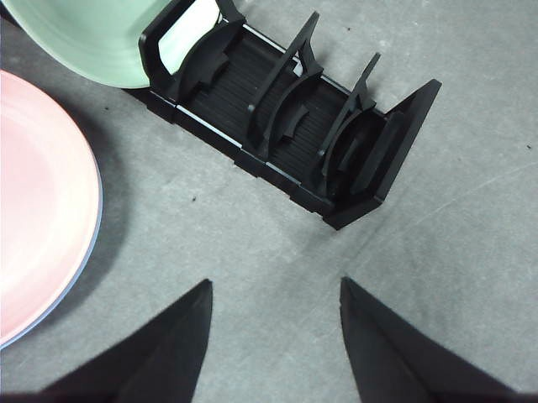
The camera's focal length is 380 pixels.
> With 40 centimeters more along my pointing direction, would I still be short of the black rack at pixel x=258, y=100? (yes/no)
no
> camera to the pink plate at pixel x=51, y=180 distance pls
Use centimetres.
27.7 centimeters
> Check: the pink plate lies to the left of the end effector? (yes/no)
yes
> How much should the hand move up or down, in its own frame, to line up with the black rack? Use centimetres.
up 4.3 centimeters
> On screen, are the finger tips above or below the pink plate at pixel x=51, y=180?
below
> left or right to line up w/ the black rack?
left
